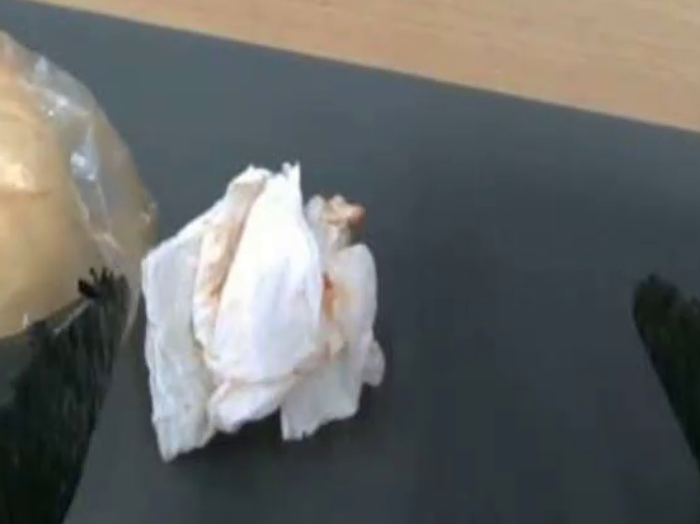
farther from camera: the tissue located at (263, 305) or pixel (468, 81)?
pixel (468, 81)
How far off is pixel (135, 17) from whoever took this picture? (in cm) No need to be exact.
26
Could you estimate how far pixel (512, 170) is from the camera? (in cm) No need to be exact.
24
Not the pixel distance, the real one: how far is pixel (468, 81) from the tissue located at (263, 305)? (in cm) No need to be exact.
16
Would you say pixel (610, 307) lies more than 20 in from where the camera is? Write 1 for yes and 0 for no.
0
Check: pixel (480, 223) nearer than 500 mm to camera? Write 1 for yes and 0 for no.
1
